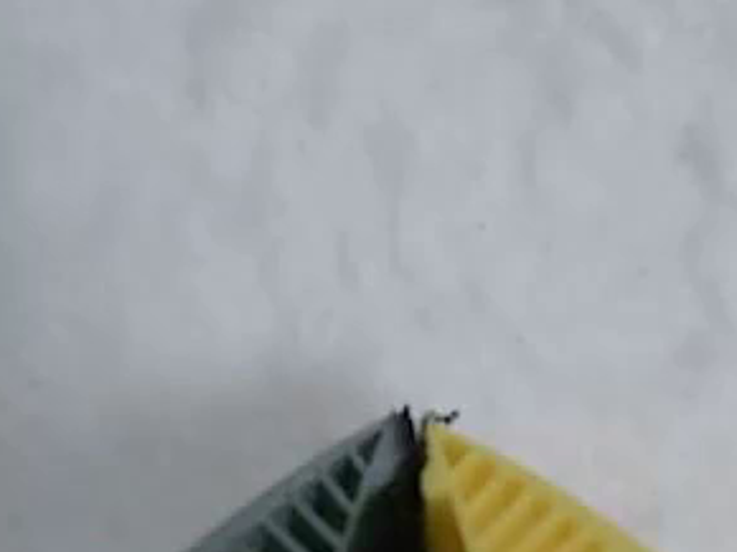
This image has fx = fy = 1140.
camera depth of the spot at [224, 443] ... 0.160 metres
measured depth of the spot at [423, 100] ... 0.160 metres
the spot at [341, 75] depth value ... 0.164 metres
the spot at [420, 192] distance from lens ... 0.158 metres
the spot at [562, 120] observed depth ... 0.155 metres
the spot at [196, 199] depth ... 0.167 metres
the spot at [189, 385] observed depth ... 0.163 metres
